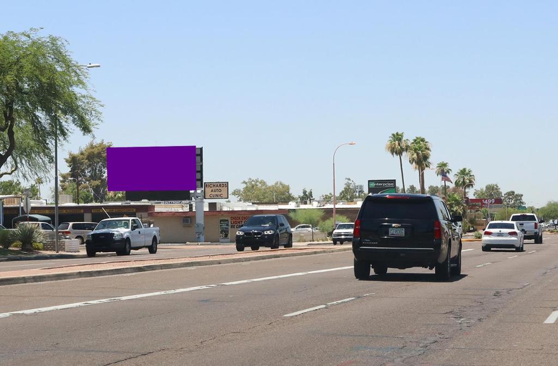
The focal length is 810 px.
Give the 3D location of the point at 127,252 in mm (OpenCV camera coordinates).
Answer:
(-7208, 3299, 38375)

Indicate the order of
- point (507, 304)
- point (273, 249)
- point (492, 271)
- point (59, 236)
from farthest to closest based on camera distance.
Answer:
point (59, 236)
point (273, 249)
point (492, 271)
point (507, 304)

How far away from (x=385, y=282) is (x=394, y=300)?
408 cm

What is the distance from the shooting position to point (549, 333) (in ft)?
36.7

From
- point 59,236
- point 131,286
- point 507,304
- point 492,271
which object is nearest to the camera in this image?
point 507,304

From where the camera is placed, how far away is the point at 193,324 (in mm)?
11914

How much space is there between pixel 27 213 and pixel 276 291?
3520 cm

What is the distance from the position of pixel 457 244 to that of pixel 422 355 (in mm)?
12644

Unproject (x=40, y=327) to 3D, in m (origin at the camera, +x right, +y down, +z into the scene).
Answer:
(-3.42, 2.07, 11.55)

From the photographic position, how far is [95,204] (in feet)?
261

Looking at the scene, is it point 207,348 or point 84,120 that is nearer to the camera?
point 207,348

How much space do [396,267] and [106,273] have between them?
7973 millimetres

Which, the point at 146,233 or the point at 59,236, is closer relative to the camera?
the point at 146,233

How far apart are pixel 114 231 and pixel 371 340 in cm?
2917

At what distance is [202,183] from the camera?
70.6 m

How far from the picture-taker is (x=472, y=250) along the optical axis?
4247 centimetres

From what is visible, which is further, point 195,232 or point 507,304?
point 195,232

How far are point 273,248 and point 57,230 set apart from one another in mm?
11736

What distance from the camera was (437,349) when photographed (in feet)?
31.7

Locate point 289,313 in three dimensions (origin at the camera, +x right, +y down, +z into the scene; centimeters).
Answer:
(17, 214, 1323)

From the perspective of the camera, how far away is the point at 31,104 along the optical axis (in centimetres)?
3988

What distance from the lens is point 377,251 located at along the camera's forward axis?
62.3 ft

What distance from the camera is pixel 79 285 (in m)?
18.8
